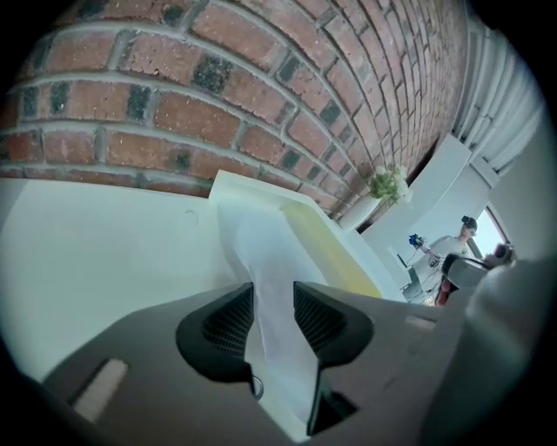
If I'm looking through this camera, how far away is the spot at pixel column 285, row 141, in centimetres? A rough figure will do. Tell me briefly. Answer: The camera sees the spot at pixel column 285, row 141 at a depth of 20 centimetres.
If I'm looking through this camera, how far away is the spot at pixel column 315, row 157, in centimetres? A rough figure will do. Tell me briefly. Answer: The camera sees the spot at pixel column 315, row 157 at a depth of 26 centimetres.
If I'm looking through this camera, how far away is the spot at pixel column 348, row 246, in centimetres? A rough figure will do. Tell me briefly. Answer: The camera sees the spot at pixel column 348, row 246 at a depth of 23 centimetres.
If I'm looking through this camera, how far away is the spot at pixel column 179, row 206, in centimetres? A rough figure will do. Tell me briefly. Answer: The camera sees the spot at pixel column 179, row 206 at a depth of 16 centimetres.
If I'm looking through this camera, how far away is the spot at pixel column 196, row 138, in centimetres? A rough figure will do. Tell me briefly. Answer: The camera sees the spot at pixel column 196, row 138 at a depth of 14 centimetres.
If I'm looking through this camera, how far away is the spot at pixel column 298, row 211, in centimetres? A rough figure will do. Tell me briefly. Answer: The camera sees the spot at pixel column 298, row 211 at a depth of 27 centimetres.
